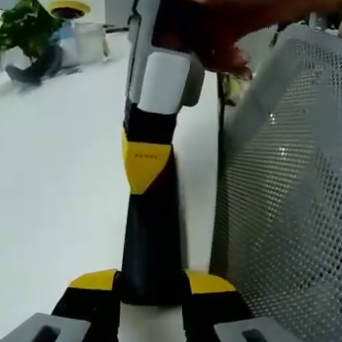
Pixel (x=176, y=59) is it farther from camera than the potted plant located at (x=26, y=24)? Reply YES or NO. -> NO
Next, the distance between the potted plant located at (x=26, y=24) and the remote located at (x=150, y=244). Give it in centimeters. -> 64.2 cm
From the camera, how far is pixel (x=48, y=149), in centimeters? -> 22.9 cm
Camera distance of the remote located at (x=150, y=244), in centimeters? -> 12.7 cm
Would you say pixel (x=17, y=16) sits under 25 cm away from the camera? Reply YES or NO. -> NO
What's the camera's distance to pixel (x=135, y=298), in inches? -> 4.2 in
